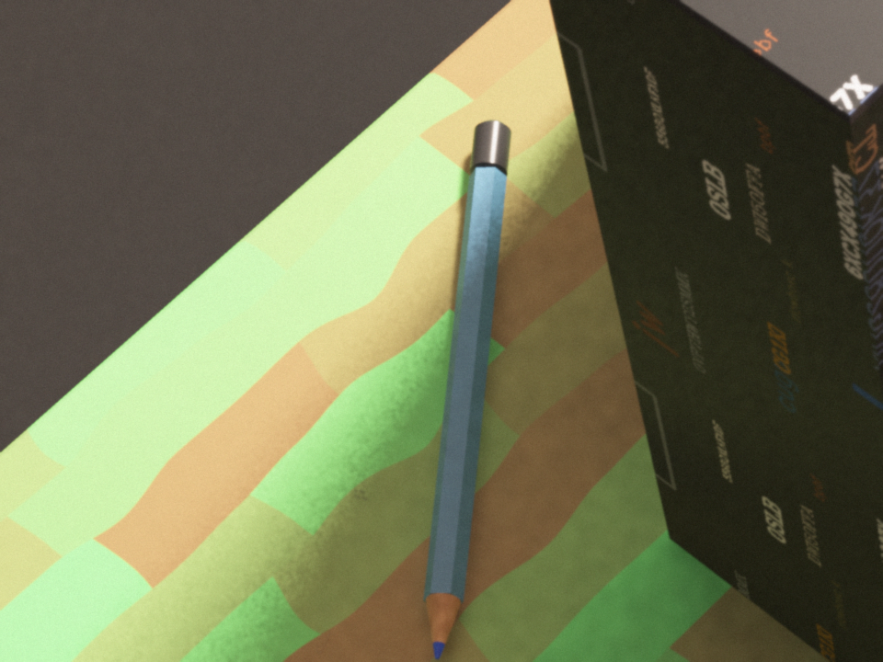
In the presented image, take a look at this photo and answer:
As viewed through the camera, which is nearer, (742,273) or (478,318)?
(742,273)

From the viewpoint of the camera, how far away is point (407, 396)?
2.446ft

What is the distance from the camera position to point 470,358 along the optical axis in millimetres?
739

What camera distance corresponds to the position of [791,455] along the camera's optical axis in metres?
0.636

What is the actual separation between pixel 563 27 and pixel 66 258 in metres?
1.088

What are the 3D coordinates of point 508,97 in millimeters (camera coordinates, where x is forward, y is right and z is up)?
(780, 14, 49)

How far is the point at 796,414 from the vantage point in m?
0.621

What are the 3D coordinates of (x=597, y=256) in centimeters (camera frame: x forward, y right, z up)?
(75.6, 3.1, 1.5)

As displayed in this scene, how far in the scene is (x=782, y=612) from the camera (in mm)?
699

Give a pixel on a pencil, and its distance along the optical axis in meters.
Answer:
(466,380), 0.737 meters

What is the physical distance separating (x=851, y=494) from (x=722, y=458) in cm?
4.0

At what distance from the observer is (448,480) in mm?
725

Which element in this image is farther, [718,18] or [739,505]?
[739,505]

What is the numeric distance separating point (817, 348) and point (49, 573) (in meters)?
0.203

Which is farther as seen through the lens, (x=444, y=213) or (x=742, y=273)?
(x=444, y=213)

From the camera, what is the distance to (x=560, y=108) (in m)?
0.777

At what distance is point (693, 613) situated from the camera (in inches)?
27.95

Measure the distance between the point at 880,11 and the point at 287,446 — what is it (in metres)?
0.240
